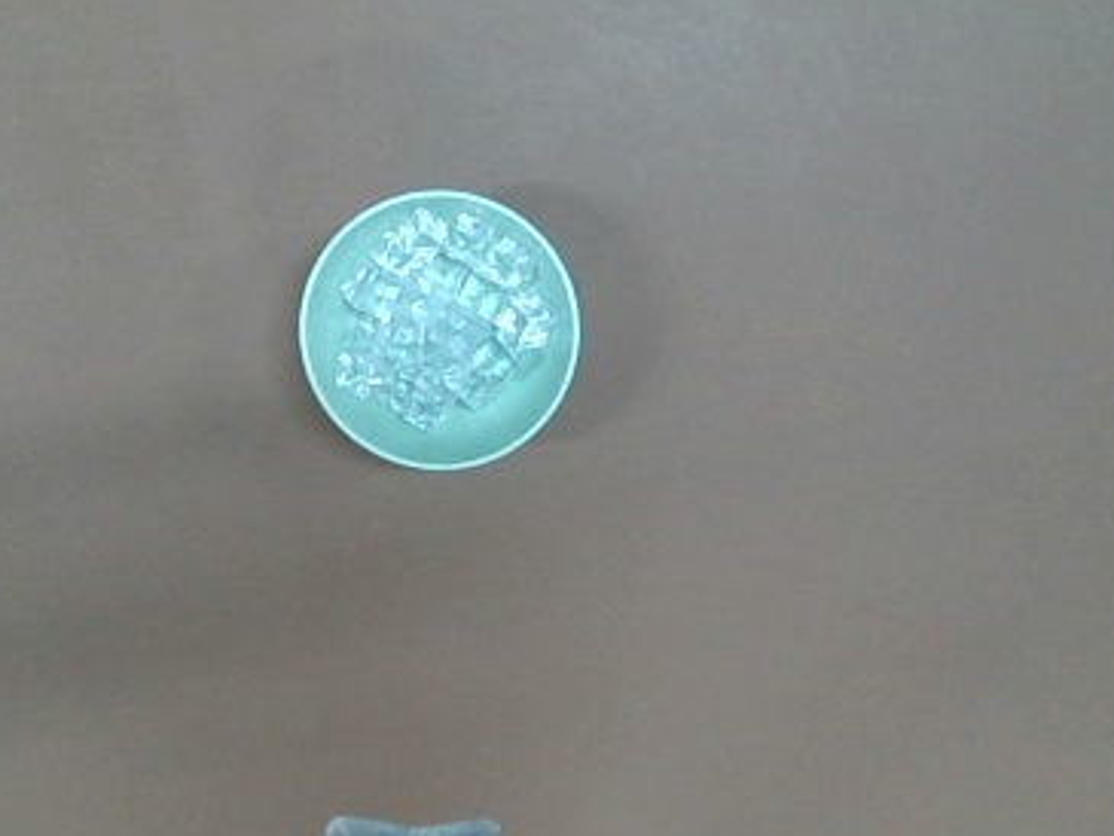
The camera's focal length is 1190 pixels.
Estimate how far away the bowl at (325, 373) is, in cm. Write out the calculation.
True span: about 13.6 cm
Edge pixels: (441, 190), (441, 471)
Span in pixels = 471 - 190 = 281 px
Depth = focal length * true span / span in pixels = 1190 * 13.6 / 281 = 57.6 cm
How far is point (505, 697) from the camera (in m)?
0.666
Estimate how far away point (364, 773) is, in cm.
67.9
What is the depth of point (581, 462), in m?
0.631
